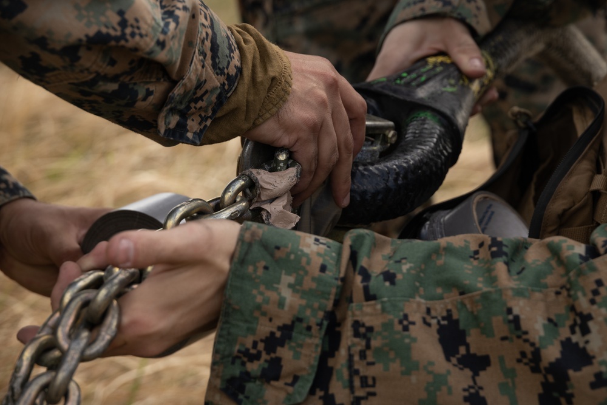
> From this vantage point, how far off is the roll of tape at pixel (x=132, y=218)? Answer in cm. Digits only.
78.5
